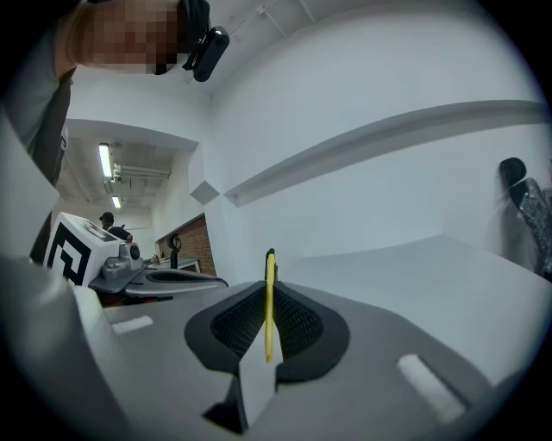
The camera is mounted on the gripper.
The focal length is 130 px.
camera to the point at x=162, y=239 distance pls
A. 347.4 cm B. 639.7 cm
A. 347.4 cm
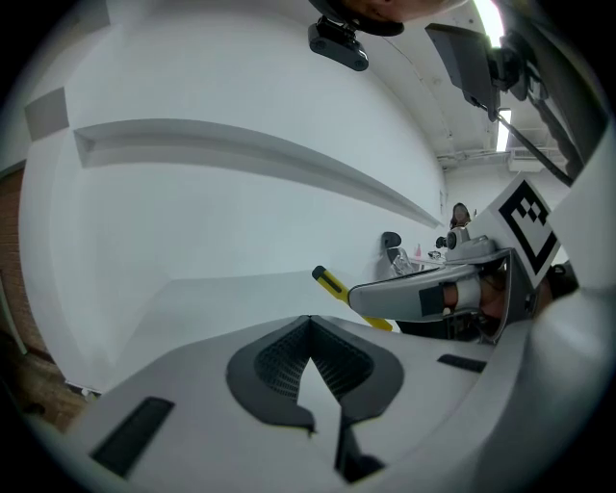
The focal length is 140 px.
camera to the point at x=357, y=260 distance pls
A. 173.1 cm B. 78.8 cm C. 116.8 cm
C. 116.8 cm
